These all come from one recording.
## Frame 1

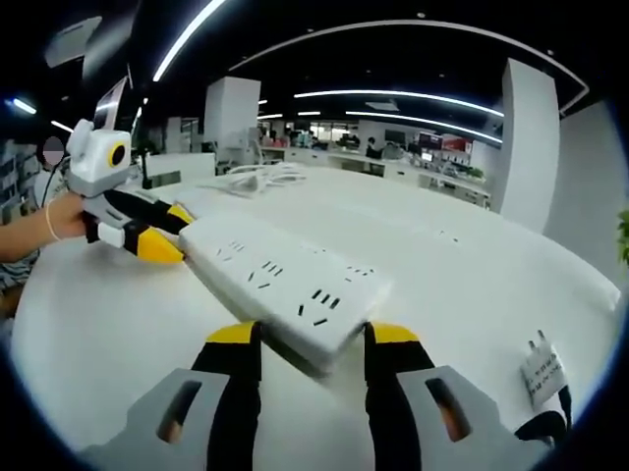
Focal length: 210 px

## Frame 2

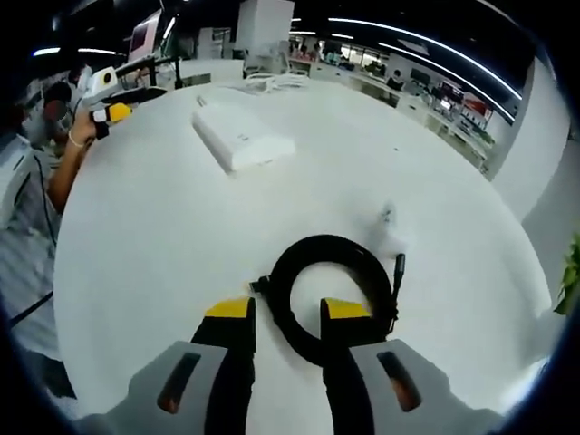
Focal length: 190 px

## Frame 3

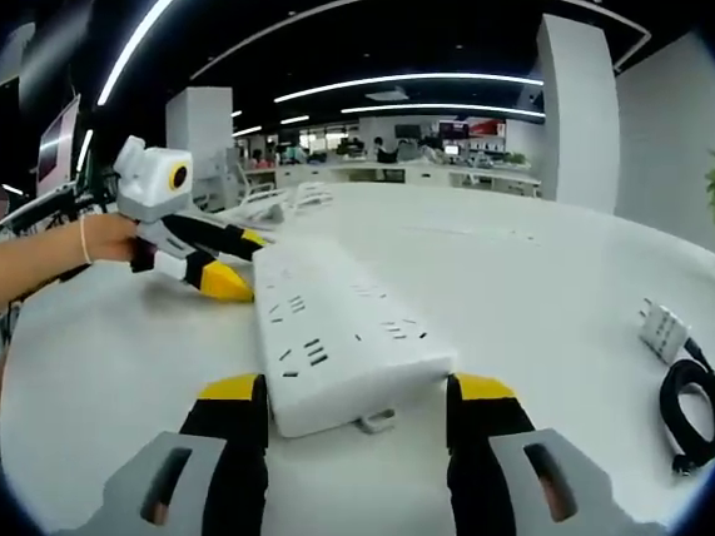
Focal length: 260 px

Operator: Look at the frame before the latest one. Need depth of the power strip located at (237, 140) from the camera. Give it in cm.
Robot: 23.3 cm.
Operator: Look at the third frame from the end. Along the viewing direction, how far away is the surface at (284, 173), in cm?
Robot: 56.4 cm.
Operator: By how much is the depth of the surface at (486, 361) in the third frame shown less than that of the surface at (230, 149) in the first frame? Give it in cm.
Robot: 392.2 cm.
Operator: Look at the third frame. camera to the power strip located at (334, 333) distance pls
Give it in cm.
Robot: 13.9 cm.
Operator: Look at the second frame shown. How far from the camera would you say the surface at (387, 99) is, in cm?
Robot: 239.9 cm.
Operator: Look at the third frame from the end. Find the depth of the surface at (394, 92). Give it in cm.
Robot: 361.7 cm.
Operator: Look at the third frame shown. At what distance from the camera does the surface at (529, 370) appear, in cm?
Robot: 14.1 cm.
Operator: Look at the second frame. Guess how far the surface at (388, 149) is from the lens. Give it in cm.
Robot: 38.1 cm.
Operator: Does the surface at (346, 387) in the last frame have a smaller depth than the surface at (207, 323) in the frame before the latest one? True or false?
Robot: False.
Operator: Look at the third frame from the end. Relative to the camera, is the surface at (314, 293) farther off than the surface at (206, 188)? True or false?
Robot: False.
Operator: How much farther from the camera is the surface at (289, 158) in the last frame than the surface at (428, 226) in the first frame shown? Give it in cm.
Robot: 397.4 cm.
